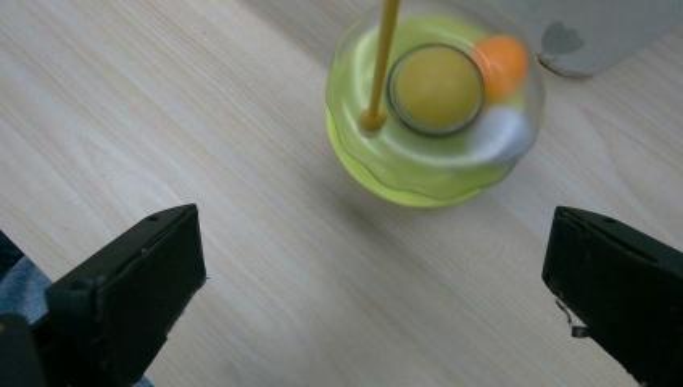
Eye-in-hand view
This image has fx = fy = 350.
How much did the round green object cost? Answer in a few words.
Can't tell from the photo.

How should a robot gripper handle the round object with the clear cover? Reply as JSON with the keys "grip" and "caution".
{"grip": "hold the sides gently and keep it level", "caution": "avoid squeezing the clear cover or bumping the upright stick"}

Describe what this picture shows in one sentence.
A round green object with a clear cover and a yellow stick, with orange and white blurry shapes in it, sits on a pale wood-grain surface between two black gripper fingers.

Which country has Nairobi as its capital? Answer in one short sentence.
Nairobi is the capital of Kenya.

Depth order question: does the dish located at 430,113 come after point 443,371 going away from the camera? Answer yes or no.
No.

